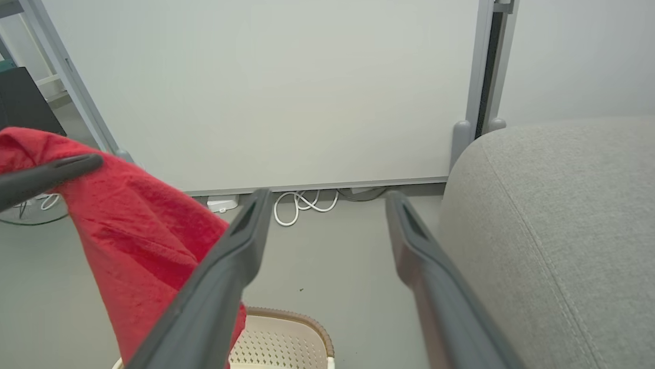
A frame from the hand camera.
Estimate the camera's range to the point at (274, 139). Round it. approx. 0.77 m
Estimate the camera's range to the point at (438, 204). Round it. approx. 0.83 m
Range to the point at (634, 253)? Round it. approx. 0.21 m
